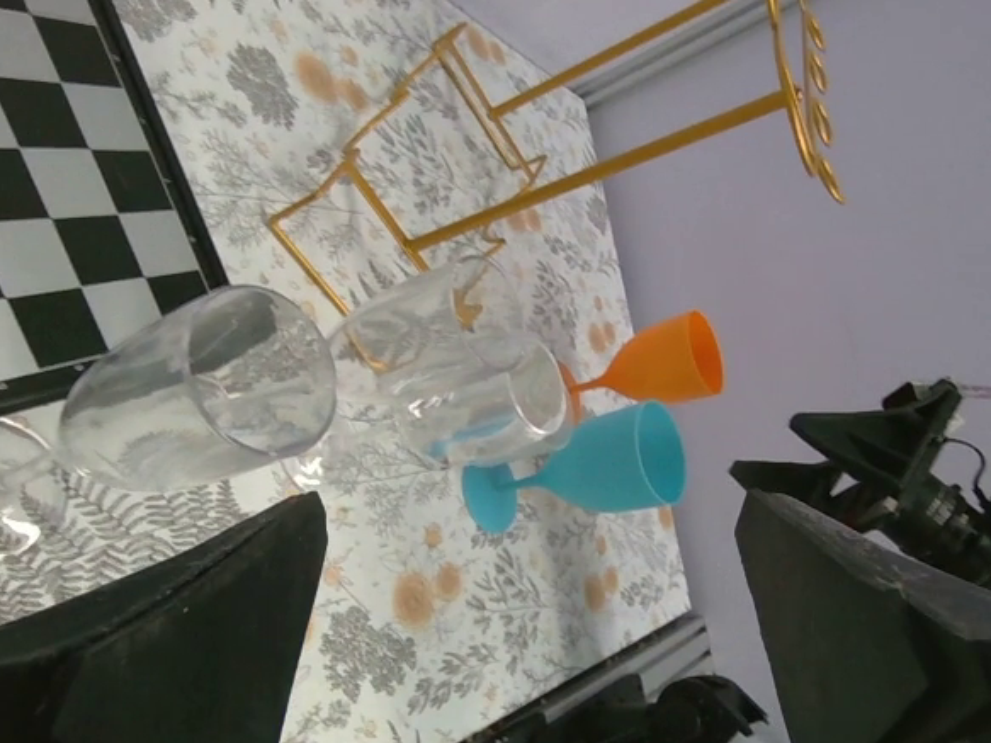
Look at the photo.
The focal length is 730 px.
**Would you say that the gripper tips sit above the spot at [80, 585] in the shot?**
yes

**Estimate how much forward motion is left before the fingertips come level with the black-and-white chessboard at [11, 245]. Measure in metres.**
about 0.199 m

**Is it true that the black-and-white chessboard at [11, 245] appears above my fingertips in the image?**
yes

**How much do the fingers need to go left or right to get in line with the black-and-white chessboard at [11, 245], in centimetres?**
25.2 cm to the left

